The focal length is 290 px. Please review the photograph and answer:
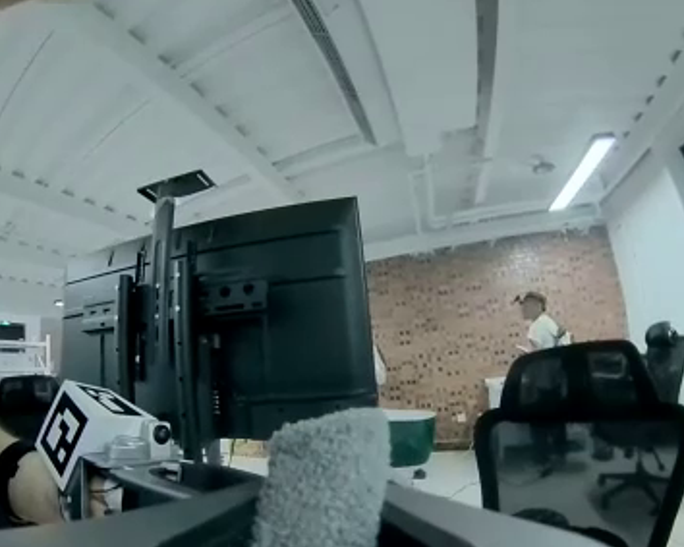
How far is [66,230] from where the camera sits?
8.157 ft

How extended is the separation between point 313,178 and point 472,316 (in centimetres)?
238.3

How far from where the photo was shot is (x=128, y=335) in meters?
0.693

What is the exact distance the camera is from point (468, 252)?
3590 millimetres

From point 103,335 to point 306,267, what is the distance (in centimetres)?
70.8

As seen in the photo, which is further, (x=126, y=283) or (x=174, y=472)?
(x=126, y=283)

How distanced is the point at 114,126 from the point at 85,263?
4.677ft

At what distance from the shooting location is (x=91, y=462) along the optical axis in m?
0.129

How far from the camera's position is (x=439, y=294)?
3.557 meters

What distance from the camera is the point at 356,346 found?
781 mm

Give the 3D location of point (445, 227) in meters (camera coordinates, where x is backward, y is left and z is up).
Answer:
(-3.627, -1.291, 0.602)

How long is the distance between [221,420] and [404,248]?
3.373 metres

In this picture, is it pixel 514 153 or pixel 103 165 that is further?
pixel 514 153

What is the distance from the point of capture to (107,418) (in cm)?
15.9

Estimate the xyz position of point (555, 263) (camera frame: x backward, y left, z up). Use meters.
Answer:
(-3.230, -2.630, 0.209)

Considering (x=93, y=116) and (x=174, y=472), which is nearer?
(x=174, y=472)

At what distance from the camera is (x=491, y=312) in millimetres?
3312
